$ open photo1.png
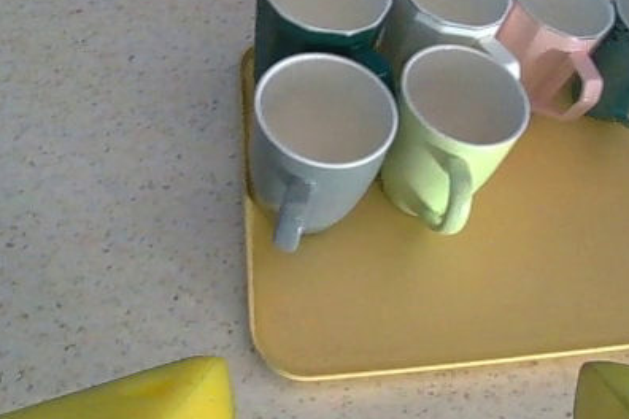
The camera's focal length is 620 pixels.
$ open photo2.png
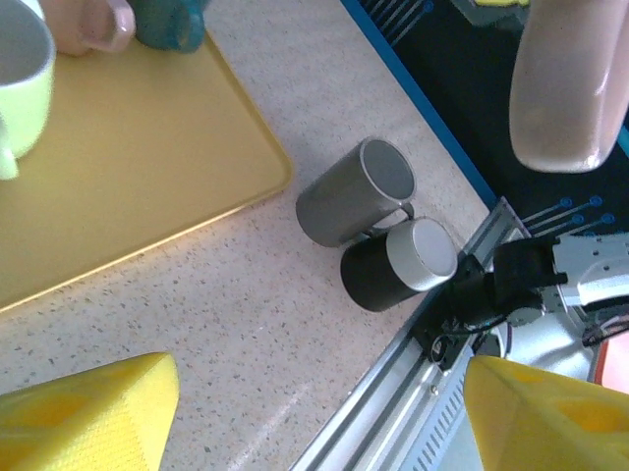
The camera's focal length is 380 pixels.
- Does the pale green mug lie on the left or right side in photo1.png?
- Right
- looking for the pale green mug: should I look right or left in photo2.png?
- Left
